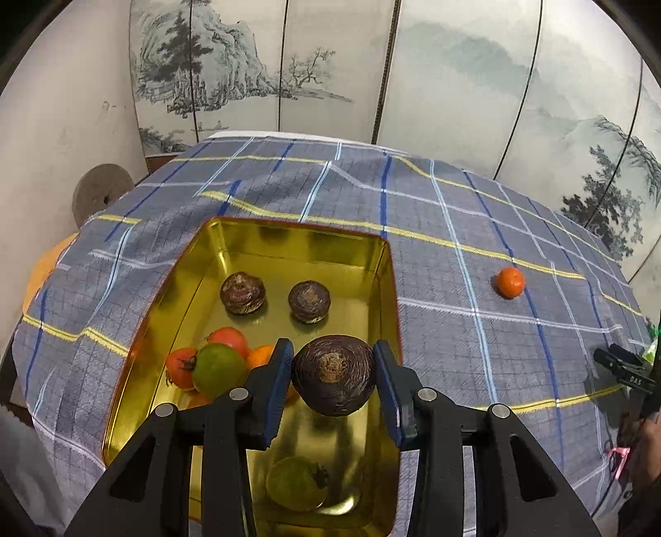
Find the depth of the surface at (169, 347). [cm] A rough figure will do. 18 cm
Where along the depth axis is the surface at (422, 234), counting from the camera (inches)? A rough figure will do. 13 in
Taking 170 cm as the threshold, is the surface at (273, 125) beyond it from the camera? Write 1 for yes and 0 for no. 0
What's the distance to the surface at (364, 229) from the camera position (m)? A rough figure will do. 0.31 m
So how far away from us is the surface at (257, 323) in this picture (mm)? 211 mm
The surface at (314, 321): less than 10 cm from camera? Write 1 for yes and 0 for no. 0
